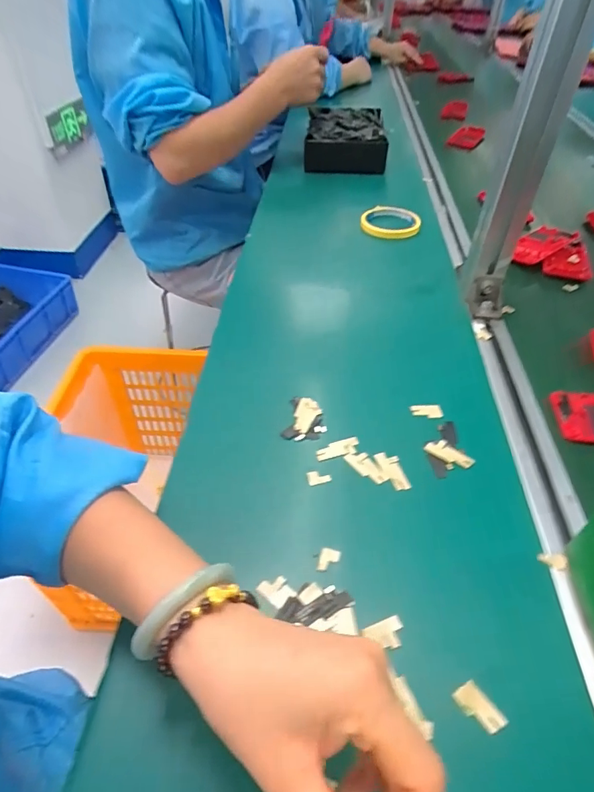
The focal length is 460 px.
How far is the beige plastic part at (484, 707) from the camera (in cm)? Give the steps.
Edges: (459, 686), (499, 732)
True size ≈ 3.7 cm
Apparent size = sqrt((499 - 459)^2 + (732 - 686)^2) = 61 px
Depth = focal length * true size / apparent size = 460 * 3.7 / 61 = 27.9 cm
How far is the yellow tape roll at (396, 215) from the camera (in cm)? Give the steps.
Edges: (359, 221), (421, 225)
True size ≈ 9.9 cm
Apparent size = sqrt((421 - 359)^2 + (225 - 221)^2) = 62 px
Depth = focal length * true size / apparent size = 460 * 9.9 / 62 = 73.5 cm
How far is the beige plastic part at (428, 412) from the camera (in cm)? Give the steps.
Edges: (410, 412), (442, 411)
True size ≈ 3.1 cm
Apparent size = sqrt((442 - 410)^2 + (412 - 411)^2) = 32 px
Depth = focal length * true size / apparent size = 460 * 3.1 / 32 = 44.6 cm
